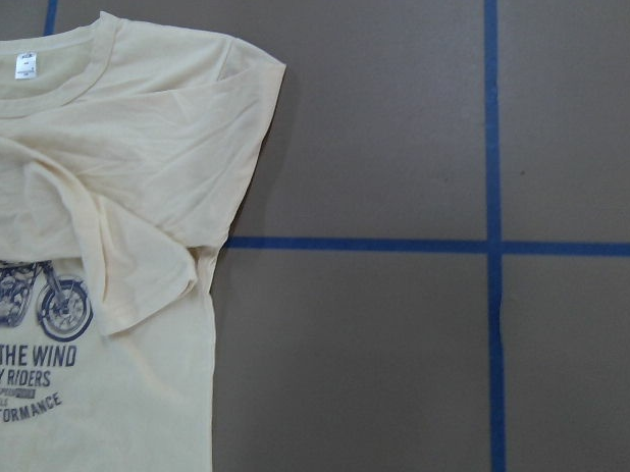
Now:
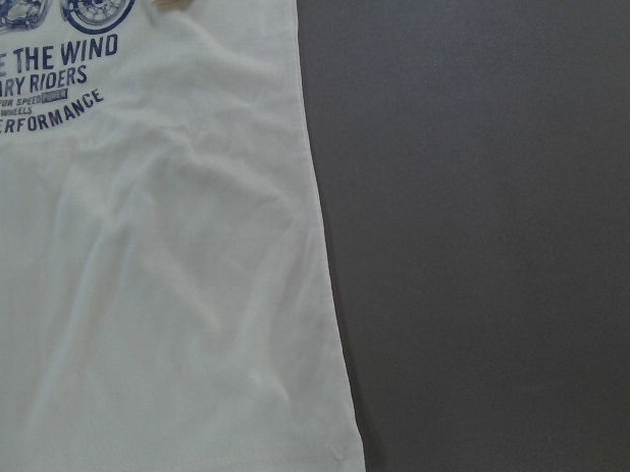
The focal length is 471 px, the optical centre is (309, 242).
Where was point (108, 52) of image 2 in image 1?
[68, 362]
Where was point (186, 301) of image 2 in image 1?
out of view
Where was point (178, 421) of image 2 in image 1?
out of view
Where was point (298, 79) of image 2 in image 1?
[208, 417]
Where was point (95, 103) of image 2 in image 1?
[54, 406]
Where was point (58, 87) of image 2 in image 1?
[28, 386]
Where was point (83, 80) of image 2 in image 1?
[47, 384]
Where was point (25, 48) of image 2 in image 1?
[6, 345]
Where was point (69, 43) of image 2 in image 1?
[40, 346]
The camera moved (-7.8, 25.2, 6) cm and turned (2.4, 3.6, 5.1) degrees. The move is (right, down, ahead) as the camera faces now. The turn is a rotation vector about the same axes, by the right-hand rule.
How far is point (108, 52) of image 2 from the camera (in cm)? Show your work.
Same point in image 1: (68, 362)
Lens distortion: small
Without the rotation = (68, 362) rotated by (-2.4, -3.6, -5.1) degrees = (39, 411)
Shift in y = 411 − 52 = 359 px
Pixels from centre = 411 − 242 = 169 px
Depth = (focal length × move down − pixels from centre × move ahead) / shift = (471 × 25.2 − 169 × 6) / 359 = (11869.2 − 1014) / 359 = 10855.2 / 359 = 30.2 cm
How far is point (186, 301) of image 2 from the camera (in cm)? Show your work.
Same point in image 1: out of view, so can't triangulate
Depth ≈ 26.3 cm
